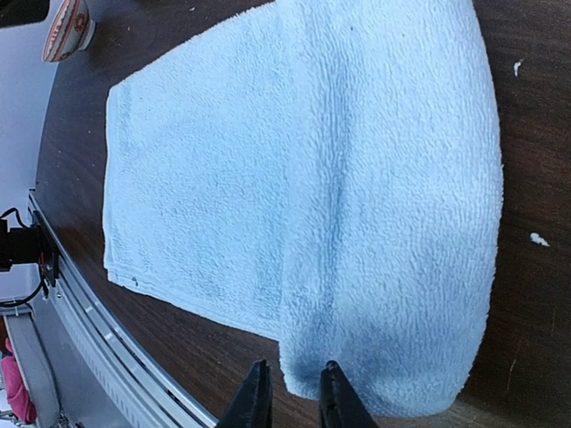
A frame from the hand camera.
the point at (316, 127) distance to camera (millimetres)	100
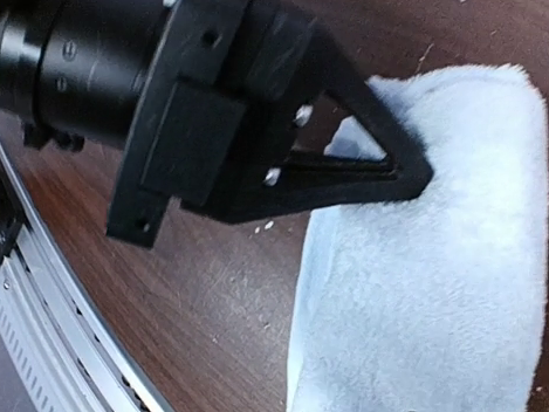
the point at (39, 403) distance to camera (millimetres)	269
